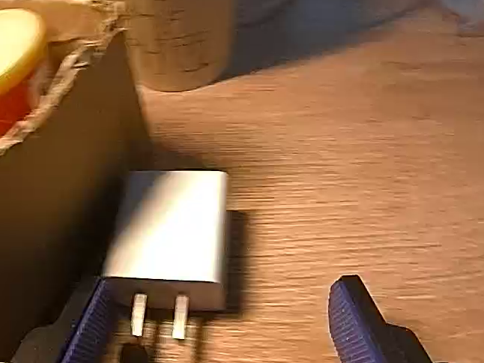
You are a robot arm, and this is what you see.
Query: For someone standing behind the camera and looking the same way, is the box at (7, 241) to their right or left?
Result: left
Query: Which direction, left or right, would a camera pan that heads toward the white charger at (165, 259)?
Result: left
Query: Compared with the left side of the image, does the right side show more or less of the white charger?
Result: less
